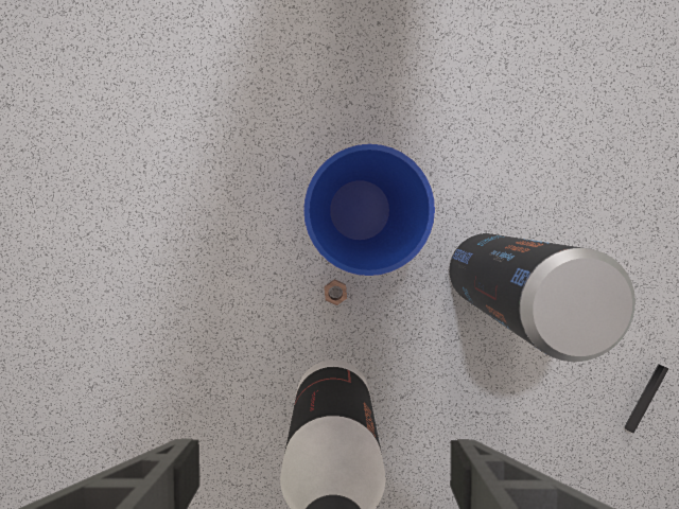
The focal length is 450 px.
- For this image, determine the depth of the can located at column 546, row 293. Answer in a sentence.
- Seen from the camera, the can located at column 546, row 293 lies at a depth of 19.9 centimeters.
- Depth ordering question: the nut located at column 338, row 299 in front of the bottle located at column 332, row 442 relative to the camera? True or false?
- False.
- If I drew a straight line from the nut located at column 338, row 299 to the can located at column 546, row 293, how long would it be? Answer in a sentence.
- Measured in 3D, the distance from the nut located at column 338, row 299 to the can located at column 546, row 293 is 15.8 centimeters.
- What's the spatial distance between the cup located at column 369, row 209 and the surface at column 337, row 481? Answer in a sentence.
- As the crow flies, the cup located at column 369, row 209 to the surface at column 337, row 481 is 18.2 centimeters.
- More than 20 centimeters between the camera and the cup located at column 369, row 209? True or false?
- True.
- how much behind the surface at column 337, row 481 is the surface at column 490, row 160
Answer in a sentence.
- The surface at column 490, row 160 sits deeper in the scene than the surface at column 337, row 481, by 11.8 centimeters.
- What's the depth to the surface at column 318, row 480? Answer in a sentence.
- The surface at column 318, row 480 has a depth from the camera of 20.9 centimeters.
